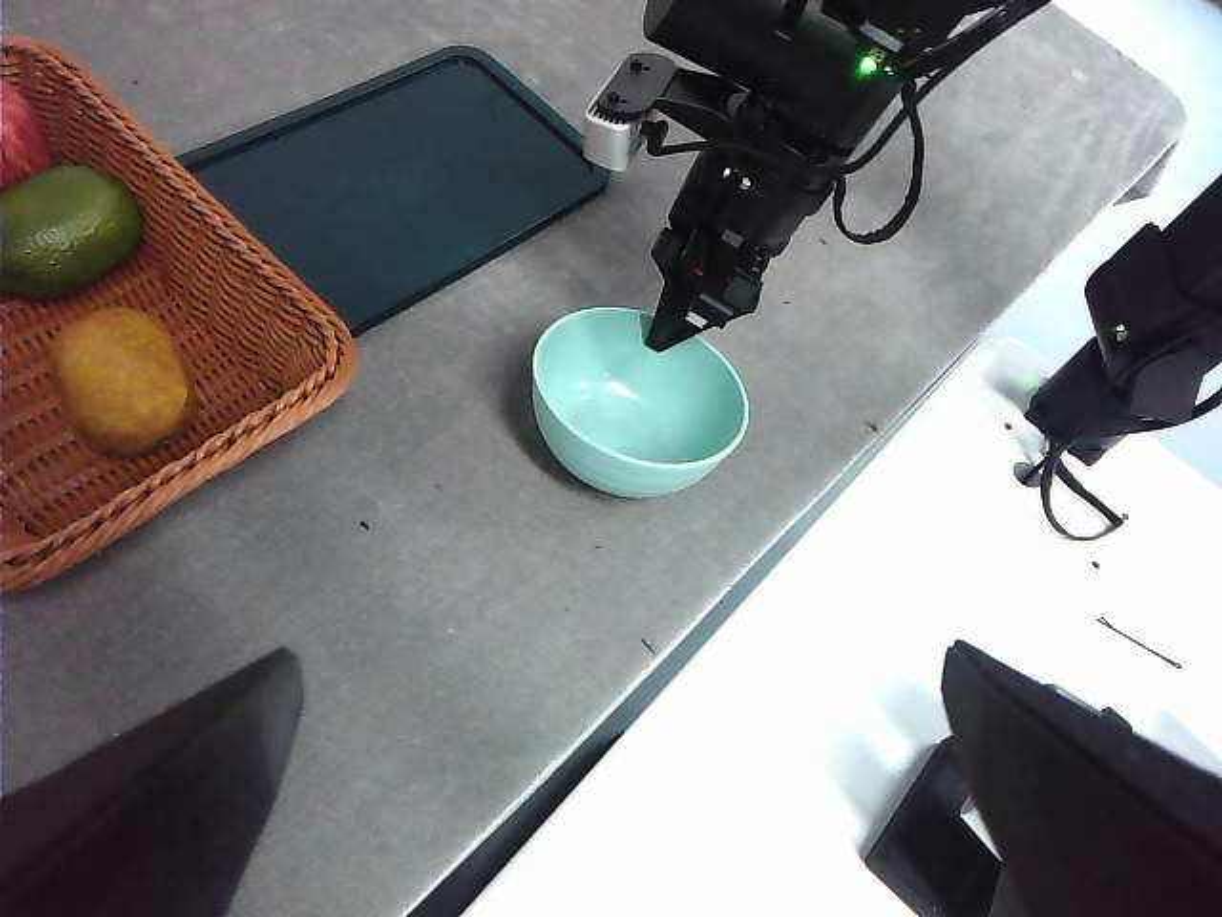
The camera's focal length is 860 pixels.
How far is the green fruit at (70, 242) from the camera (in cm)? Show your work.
True span ≈ 6.3 cm
Endpoints: (70, 167), (70, 293)
Span in pixels = 293 - 167 = 126 px
Distance from the camera = focal length × true span / span in pixels = 860 × 6.3 / 126 = 43.0 cm
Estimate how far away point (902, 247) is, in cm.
65.3
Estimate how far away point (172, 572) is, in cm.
41.0
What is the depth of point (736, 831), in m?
0.409
